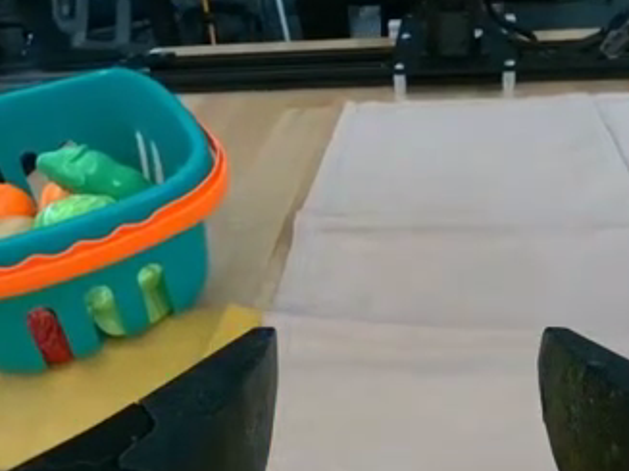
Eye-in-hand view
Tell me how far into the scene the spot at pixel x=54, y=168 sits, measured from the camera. 14.8 inches.
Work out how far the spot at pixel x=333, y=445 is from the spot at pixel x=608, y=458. About 8.0 inches.
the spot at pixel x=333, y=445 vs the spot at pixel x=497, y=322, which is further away That would be the spot at pixel x=497, y=322.
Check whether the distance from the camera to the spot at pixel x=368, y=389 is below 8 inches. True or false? false
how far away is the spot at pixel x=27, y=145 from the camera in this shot Looks like 17.9 inches.
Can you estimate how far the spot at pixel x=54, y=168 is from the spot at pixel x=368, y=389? I'd say 8.9 inches.
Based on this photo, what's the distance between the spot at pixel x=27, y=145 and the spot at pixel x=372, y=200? Looks like 9.7 inches.
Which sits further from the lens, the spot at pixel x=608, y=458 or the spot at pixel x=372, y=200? The spot at pixel x=372, y=200, I'd say.
